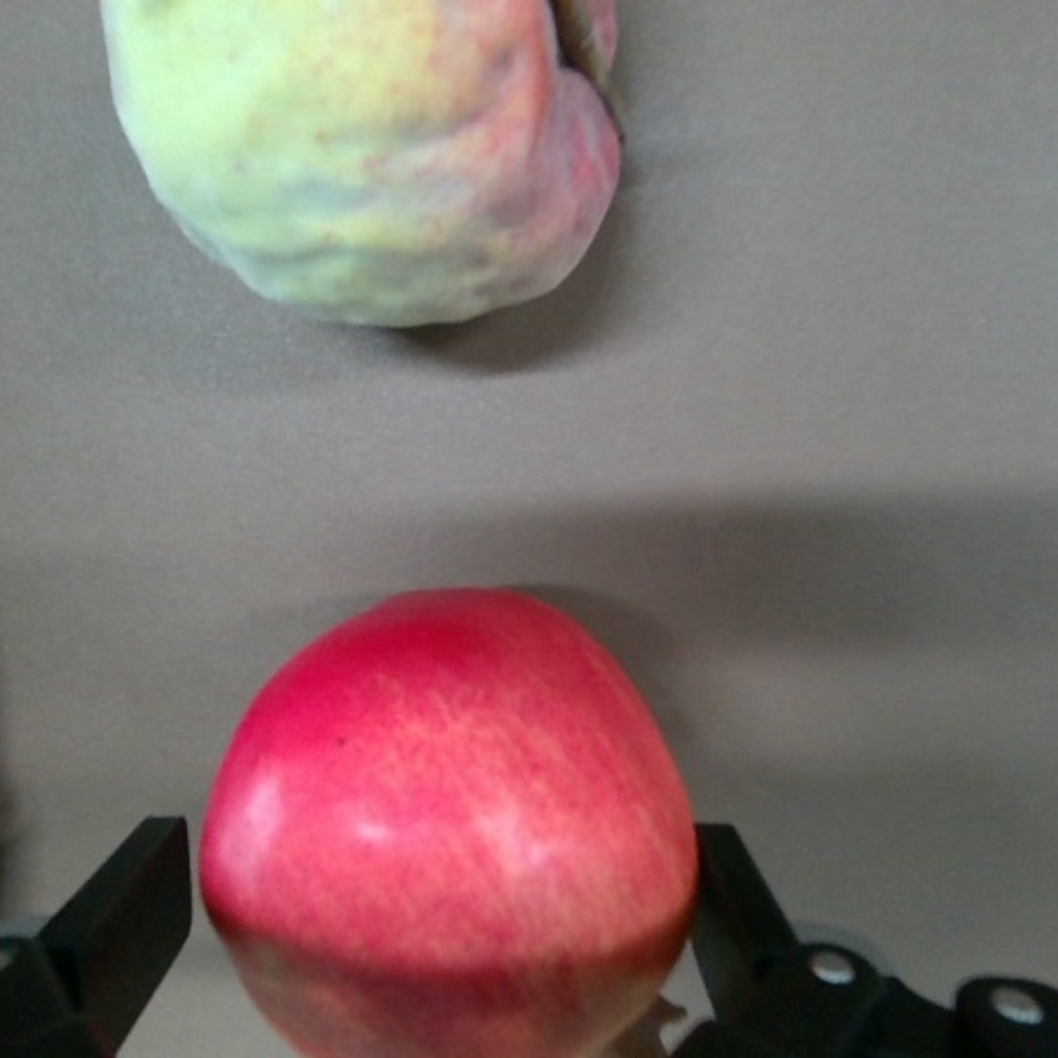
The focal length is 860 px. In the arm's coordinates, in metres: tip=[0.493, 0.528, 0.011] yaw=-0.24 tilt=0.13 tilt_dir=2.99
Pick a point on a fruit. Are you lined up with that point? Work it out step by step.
Fruit: at (446, 858)
Spot straight below the gripper: (447, 842)
Gap right in the picture ≈ 0.011 m
Gap up in the picture ≈ 0.024 m
Picture right, in the arm's axes = (cos(yaw), sin(yaw)) = (cos(-0.24), sin(-0.24)) = (0.971, -0.238)
Picture up, in the arm's axes = (-sin(yaw), cos(yaw)) = (0.238, 0.971)
Move = gap right × picture right + gap up × picture up = 0.011 × (0.971, -0.238) + 0.024 × (0.238, 0.971) = (0.016, 0.021) m
New position = tip + move = (0.493, 0.528) + (0.016, 0.021) = (0.509, 0.549) m
Distance to move = √(0.016² + 0.021²) = 0.026 m
Lined up (within 0.02 m)? 0.026 ≥ 0.02, so no
